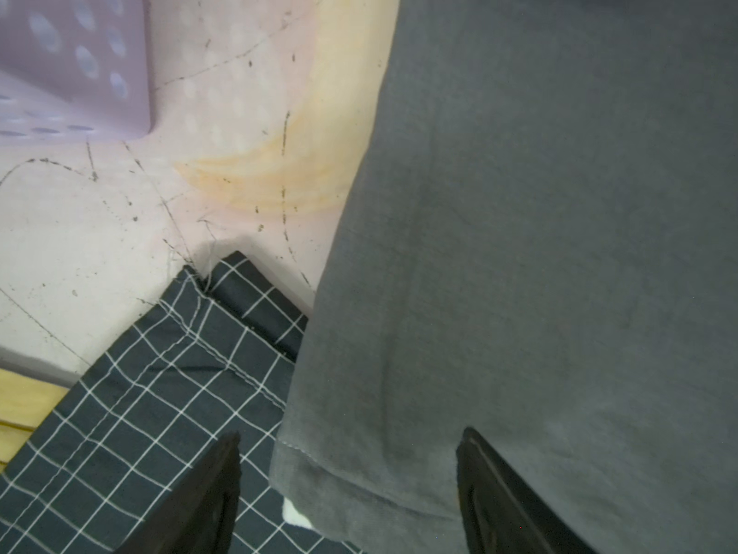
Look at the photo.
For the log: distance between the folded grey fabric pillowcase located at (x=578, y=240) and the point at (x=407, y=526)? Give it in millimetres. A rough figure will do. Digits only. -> 134
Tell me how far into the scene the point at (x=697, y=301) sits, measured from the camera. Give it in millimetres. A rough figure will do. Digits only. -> 136
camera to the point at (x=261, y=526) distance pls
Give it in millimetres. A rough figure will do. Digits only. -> 145
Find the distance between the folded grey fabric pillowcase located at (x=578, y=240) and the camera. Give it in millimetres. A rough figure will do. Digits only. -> 133
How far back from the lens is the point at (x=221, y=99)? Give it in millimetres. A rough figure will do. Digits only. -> 140
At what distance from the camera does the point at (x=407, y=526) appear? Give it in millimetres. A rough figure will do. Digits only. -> 138
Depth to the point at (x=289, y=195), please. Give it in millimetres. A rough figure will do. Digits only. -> 144
